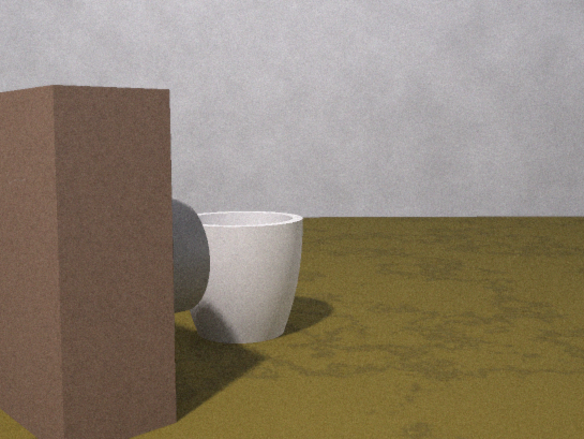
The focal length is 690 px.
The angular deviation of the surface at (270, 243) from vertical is 2°.
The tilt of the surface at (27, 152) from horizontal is 90°.
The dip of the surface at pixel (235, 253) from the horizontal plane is 86°.
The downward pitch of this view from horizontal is 7°.
